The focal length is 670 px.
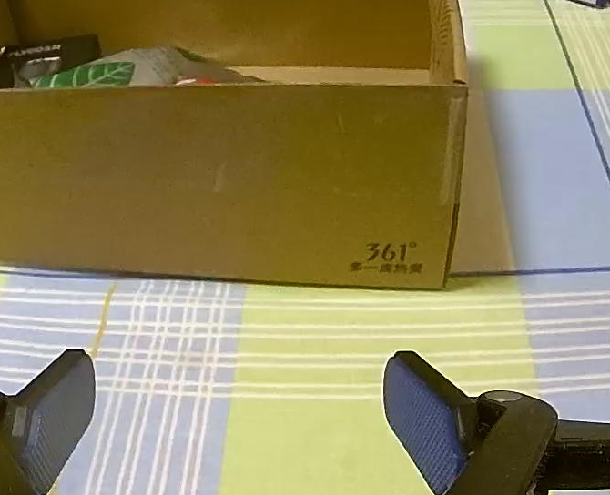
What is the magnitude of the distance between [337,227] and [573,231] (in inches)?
5.91

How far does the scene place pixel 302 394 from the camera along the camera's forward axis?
31.9 centimetres

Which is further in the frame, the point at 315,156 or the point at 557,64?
the point at 557,64

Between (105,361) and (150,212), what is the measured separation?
8.1cm

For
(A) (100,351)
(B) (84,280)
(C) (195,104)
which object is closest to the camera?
(C) (195,104)

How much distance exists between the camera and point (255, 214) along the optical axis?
0.324 meters

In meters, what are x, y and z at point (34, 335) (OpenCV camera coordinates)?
(-0.145, 0.049, 0.348)

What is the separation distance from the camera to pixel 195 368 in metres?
0.332

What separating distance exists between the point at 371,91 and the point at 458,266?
0.136m

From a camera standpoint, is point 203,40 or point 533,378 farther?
point 203,40

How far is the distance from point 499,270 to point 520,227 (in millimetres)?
37

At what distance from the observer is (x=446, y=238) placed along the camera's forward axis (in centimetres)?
32.5

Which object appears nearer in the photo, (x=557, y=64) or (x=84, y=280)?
(x=84, y=280)

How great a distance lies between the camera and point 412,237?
0.325m

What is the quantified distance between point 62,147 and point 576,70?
38.3 cm

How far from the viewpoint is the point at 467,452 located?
9.3 cm

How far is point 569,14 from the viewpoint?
0.548 meters

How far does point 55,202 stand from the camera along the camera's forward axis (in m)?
0.335

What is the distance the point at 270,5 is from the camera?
1.519 ft

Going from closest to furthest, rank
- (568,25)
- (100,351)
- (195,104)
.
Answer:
(195,104) < (100,351) < (568,25)

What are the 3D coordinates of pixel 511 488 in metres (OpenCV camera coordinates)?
(0.024, 0.028, 0.074)

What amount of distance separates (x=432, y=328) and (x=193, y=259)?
128 millimetres

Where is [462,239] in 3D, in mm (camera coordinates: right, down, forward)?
(89, -4, 379)
